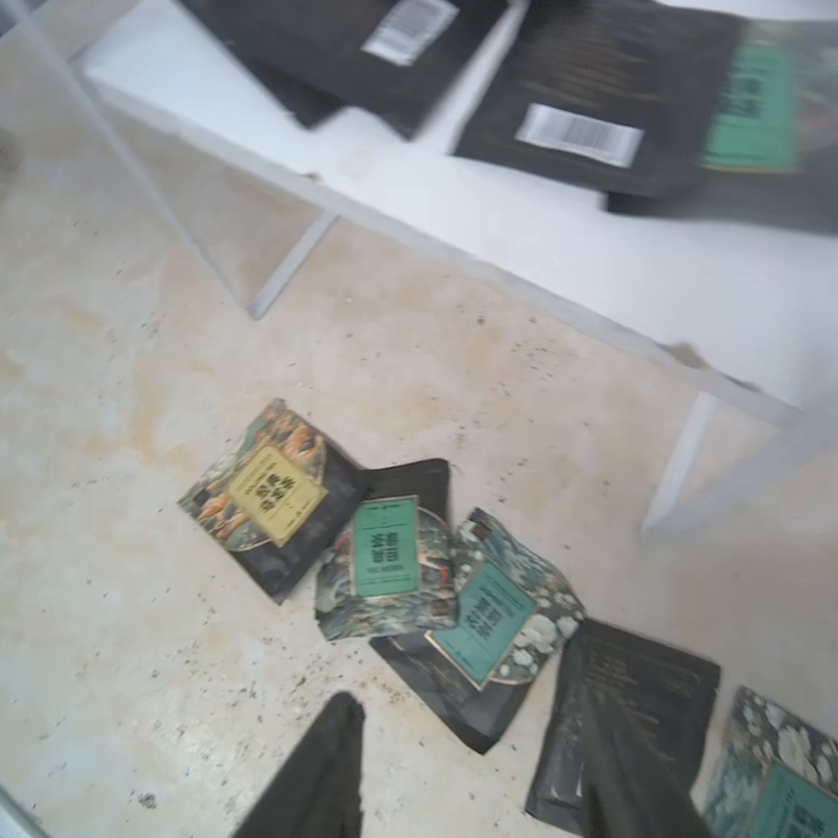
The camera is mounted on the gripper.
Tell me whether the shelved tea bags at [546, 77] is left or right of the end effector.
Right.
wrist view, how much up or down to line the jaws with the shelved tea bags at [546, 77]?
0.104 m up.
